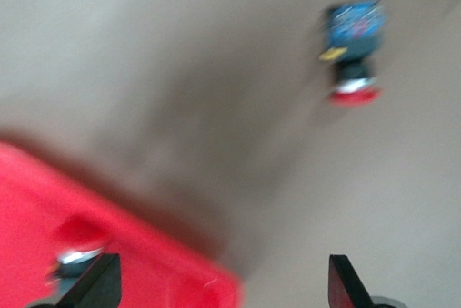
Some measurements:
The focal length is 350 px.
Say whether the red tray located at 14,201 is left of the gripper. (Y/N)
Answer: Y
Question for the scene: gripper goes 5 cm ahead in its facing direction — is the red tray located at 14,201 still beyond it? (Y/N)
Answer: Y
